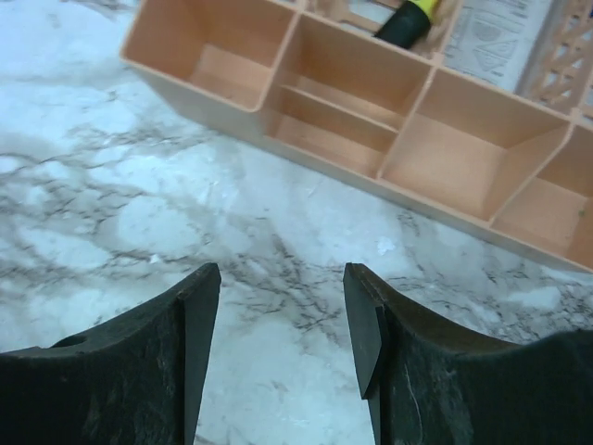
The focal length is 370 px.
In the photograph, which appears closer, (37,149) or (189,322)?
(189,322)

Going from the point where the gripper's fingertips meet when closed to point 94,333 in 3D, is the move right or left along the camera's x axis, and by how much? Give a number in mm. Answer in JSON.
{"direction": "left", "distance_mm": 38}

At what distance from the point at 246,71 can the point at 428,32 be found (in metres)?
0.140

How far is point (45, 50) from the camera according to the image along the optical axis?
28.8cm

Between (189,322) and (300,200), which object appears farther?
(300,200)

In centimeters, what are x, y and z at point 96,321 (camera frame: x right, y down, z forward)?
(-15.6, 7.5, 28.1)

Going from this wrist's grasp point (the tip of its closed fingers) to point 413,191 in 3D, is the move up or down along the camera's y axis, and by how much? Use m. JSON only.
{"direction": "up", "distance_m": 0.041}

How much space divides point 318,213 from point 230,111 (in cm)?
10.6

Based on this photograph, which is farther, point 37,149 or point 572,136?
point 37,149

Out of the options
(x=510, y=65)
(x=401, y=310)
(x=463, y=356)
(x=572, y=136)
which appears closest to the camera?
(x=463, y=356)

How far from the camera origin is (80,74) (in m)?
0.287

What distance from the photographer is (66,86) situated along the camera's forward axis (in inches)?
11.30

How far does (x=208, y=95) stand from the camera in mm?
198

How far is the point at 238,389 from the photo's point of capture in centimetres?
27.8

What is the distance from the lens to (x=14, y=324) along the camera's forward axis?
0.281 meters

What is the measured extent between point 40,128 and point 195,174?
5.15 inches

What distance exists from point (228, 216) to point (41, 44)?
0.673 feet

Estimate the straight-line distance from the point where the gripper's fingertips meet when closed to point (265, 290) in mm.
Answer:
136

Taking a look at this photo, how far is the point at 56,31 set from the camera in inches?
11.37

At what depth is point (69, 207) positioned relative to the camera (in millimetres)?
284

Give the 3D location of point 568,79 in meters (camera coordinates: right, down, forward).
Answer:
(0.182, -0.097, 0.243)

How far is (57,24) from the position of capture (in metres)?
0.289

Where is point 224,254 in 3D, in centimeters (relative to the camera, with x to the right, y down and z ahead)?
(-5.7, 2.3, 28.1)

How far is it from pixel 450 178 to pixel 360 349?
18.0cm

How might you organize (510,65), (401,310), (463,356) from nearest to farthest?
(463,356)
(401,310)
(510,65)

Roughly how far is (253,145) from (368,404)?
21.7cm

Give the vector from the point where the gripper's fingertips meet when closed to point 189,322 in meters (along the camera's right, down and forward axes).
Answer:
(-0.024, 0.010, -0.045)
